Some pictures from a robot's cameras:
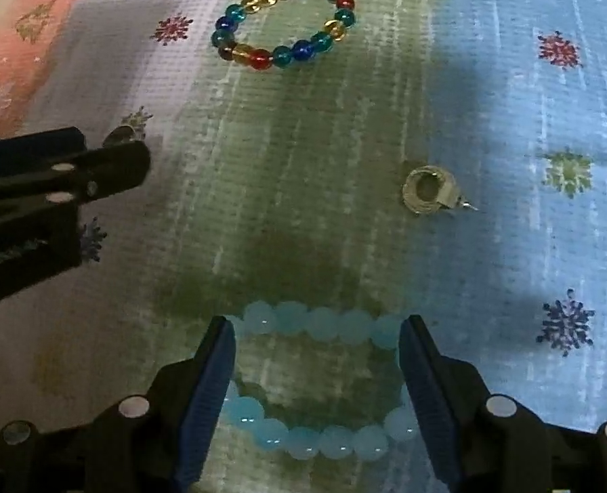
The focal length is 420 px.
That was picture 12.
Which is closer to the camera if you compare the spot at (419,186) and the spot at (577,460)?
The spot at (577,460), I think.
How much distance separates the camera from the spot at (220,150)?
Looks like 0.163 m.
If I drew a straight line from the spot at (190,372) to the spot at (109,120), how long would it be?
It's about 0.142 m.
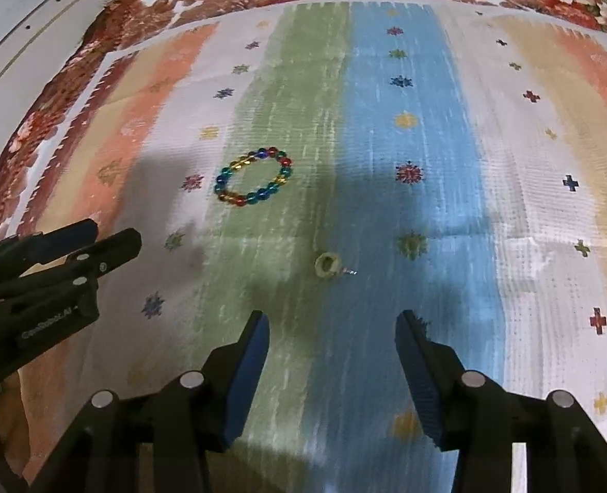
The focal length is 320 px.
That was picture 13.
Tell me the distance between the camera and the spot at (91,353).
Somewhere near 0.220 m.
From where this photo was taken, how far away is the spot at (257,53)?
About 0.353 m from the camera.
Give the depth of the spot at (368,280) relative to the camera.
Depth: 0.202 m.
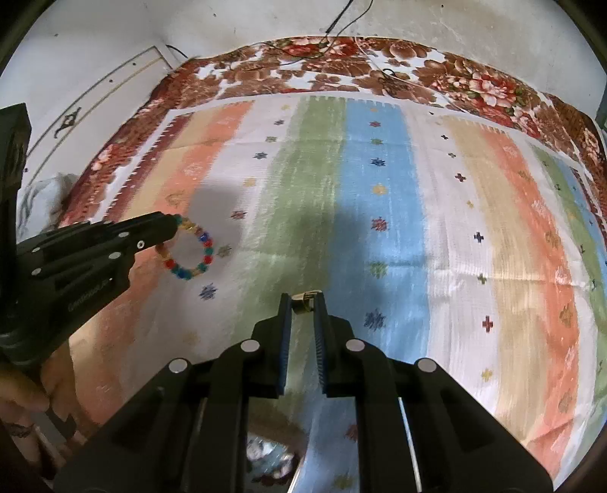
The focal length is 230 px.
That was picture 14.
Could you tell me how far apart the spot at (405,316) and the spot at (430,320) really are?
Best guess: 0.030 m.
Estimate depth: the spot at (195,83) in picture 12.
Close to 0.175 m.
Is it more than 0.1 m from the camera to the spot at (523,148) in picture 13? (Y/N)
Y.
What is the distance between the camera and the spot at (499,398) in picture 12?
0.078 m from the camera.
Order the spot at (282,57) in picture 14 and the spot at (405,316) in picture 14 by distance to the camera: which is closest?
Closer: the spot at (405,316) in picture 14
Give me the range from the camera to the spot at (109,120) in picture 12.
Around 0.180 m.
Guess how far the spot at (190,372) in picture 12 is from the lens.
0.092 m.
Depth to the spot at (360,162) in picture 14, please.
Somewhere near 0.338 m.
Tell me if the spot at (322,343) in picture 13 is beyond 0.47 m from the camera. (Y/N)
N.
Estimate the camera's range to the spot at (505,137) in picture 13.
Roughly 0.223 m.
